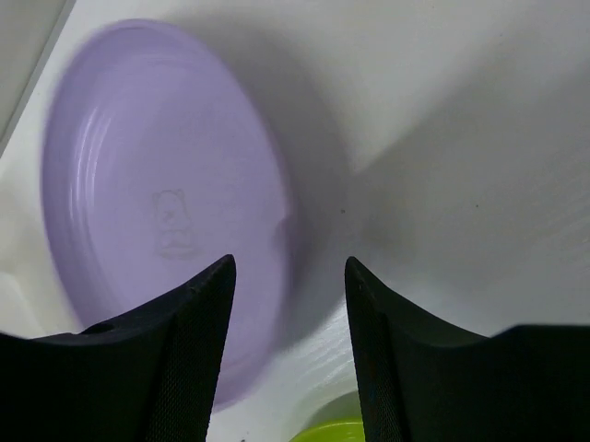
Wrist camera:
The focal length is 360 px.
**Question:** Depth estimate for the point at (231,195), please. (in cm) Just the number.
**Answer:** 18.8

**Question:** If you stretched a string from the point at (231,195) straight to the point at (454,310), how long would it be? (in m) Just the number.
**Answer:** 0.118

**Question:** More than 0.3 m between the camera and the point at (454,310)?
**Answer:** Nope

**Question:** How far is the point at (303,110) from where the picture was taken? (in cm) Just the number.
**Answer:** 16.2

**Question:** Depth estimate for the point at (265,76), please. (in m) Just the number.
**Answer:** 0.169

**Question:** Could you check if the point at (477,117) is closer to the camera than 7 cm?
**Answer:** Nope

